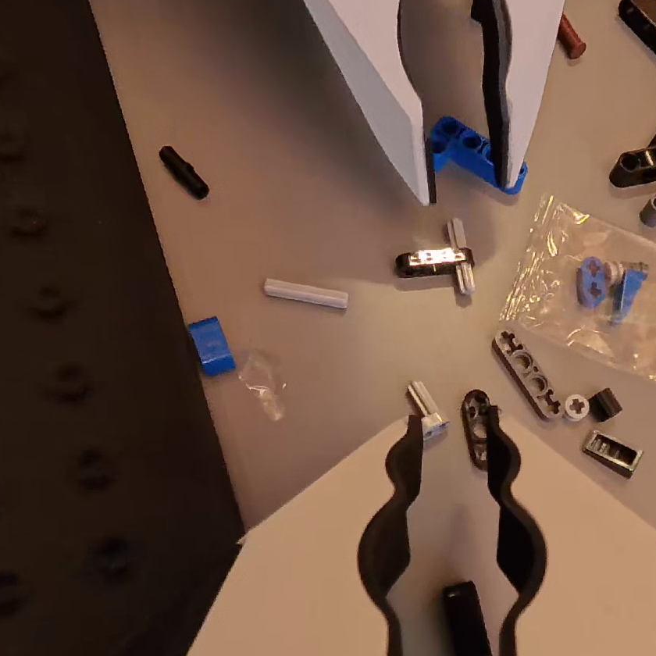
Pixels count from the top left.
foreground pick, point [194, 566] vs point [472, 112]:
point [194, 566]
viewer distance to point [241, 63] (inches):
9
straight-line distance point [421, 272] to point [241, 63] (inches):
3
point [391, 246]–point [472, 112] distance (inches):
2
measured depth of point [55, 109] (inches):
8
